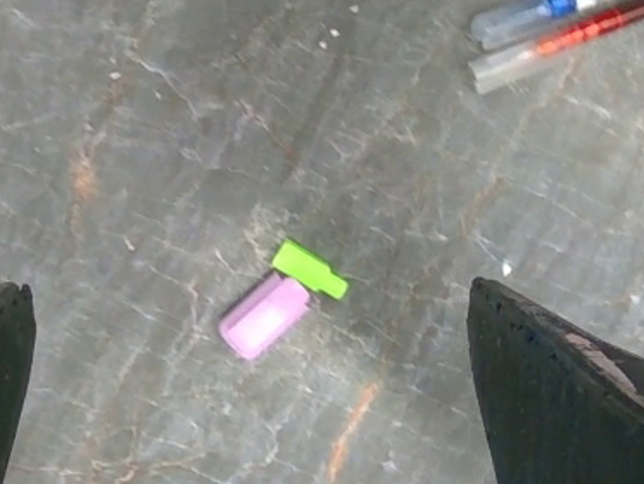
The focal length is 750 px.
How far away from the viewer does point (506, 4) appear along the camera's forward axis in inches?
12.94

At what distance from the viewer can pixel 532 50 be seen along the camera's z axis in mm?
325

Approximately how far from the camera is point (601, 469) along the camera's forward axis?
9.6 centimetres

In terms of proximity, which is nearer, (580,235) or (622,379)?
(622,379)

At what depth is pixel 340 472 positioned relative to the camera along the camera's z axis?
36.6cm

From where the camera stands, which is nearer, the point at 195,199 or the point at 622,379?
the point at 622,379

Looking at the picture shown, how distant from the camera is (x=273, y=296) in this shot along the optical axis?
1.100 feet

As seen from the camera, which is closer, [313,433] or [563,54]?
[563,54]

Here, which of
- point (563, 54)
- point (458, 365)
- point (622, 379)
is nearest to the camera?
point (622, 379)

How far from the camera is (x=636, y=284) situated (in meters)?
0.35

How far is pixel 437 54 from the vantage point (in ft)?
1.09

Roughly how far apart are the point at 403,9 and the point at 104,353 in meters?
0.21

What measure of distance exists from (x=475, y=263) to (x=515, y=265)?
0.02 m

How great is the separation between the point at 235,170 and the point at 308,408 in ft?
0.39

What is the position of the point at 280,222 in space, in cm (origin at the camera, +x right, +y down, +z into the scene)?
(-2.0, -0.9, 34.6)

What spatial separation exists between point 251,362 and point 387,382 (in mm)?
65

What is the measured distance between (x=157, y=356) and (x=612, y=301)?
211 millimetres

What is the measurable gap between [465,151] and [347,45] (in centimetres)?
7.1

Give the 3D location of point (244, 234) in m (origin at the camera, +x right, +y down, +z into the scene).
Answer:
(-0.037, -0.004, 0.347)

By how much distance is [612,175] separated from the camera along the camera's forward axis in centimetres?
34.2

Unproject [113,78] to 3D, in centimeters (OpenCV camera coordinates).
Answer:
(-9.7, -7.5, 33.5)

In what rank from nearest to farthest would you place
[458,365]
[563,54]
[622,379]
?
[622,379] → [563,54] → [458,365]

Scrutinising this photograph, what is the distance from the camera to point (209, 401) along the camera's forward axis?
14.19 inches
